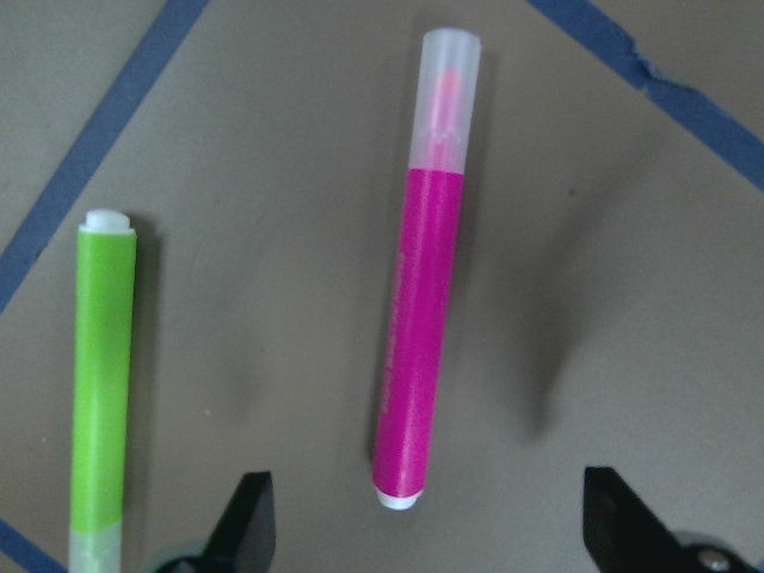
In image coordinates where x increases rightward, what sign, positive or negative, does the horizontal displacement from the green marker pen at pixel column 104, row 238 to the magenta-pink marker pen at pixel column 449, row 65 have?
positive
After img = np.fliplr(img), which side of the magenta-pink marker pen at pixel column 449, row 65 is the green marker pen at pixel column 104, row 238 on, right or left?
right
